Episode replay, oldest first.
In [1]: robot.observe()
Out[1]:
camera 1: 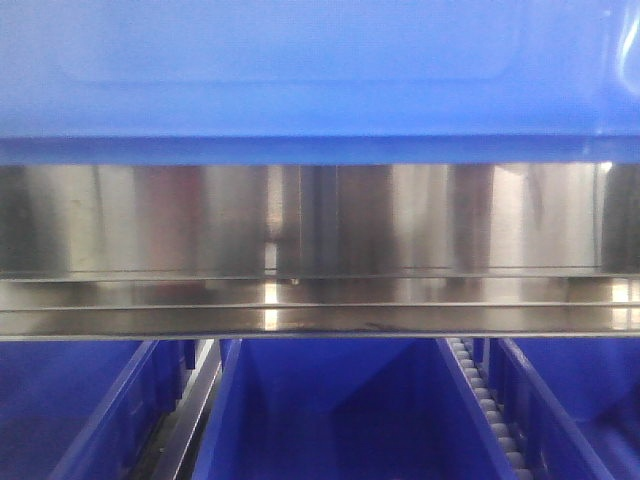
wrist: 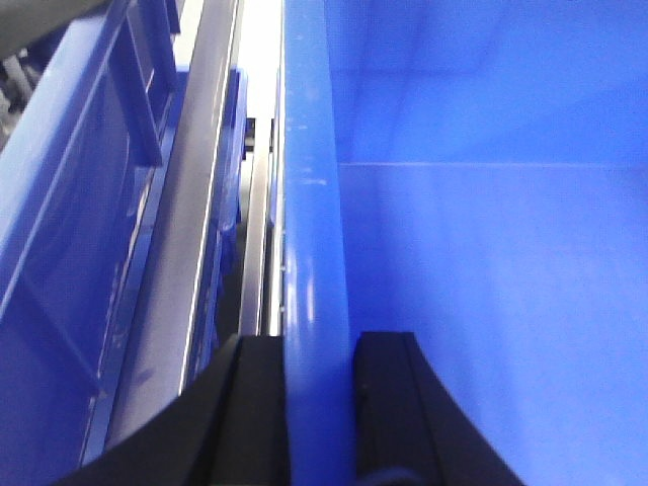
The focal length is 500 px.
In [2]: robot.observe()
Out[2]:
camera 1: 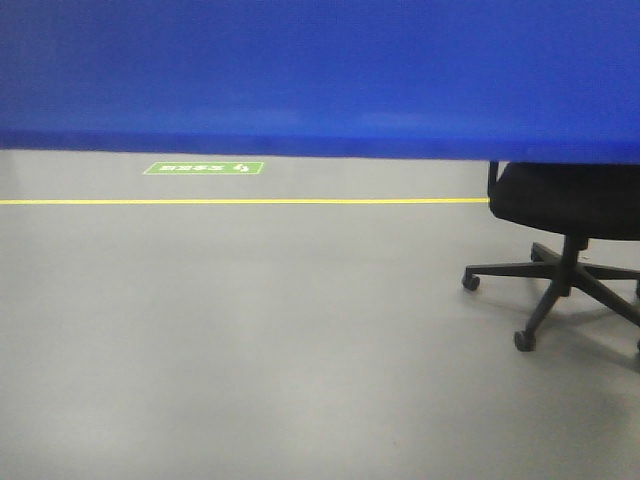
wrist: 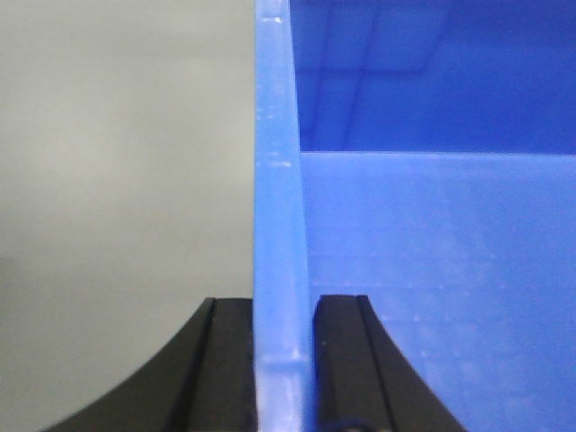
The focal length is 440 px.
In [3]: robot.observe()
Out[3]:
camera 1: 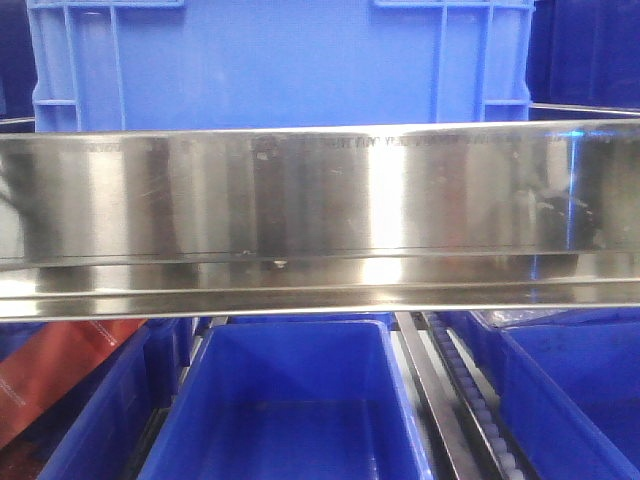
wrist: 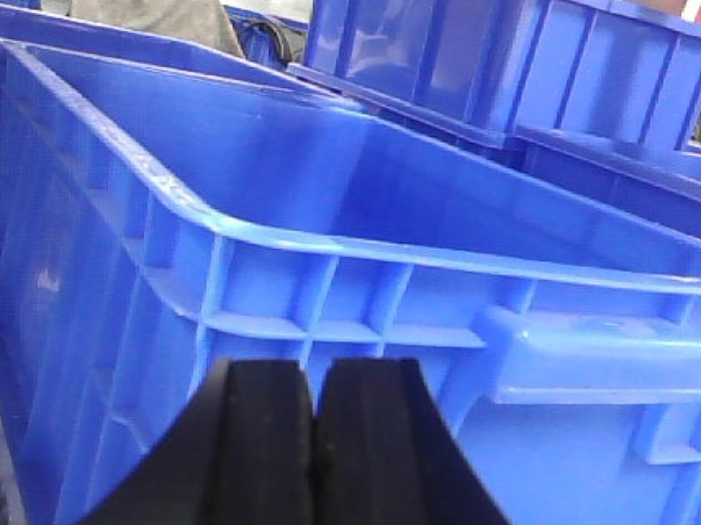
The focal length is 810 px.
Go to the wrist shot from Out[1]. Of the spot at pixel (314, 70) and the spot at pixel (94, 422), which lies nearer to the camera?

The spot at pixel (314, 70), I think.

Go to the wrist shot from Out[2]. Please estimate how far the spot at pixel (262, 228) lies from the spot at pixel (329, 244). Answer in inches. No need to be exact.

7 inches or so.

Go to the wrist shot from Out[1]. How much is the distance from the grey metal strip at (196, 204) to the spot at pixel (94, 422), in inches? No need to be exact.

Approximately 6 inches.

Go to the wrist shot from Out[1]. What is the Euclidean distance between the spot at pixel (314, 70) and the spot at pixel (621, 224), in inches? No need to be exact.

My estimate is 10 inches.

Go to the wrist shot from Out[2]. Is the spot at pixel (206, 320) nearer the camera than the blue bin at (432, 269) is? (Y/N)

Y.

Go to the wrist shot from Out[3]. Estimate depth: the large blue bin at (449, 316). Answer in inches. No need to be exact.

Somewhere near 11 inches.

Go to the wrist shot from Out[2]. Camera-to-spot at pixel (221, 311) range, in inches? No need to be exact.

That's 4 inches.

